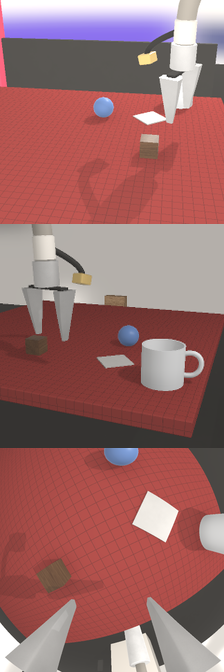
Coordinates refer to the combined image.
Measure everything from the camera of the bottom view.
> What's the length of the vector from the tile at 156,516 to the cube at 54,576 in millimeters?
Approx. 194 millimeters.
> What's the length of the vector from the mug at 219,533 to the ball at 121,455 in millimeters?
Approx. 209 millimeters.
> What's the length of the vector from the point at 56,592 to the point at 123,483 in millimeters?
Approx. 252 millimeters.
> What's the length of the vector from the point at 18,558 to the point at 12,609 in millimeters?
Approx. 223 millimeters.
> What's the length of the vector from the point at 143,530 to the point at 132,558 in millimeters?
Approx. 53 millimeters.
